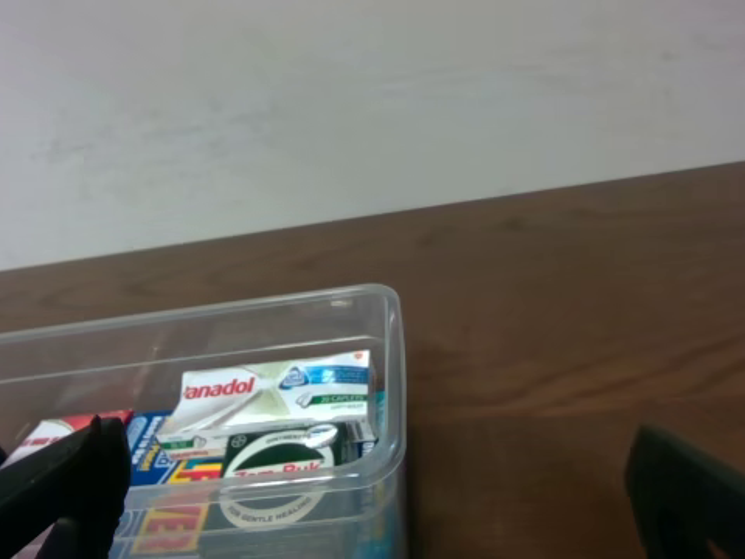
For the fingertips to be even with the container at (25, 378), the arm must advance eight inches.
To grasp the container at (25, 378), the jaws have to slide left.
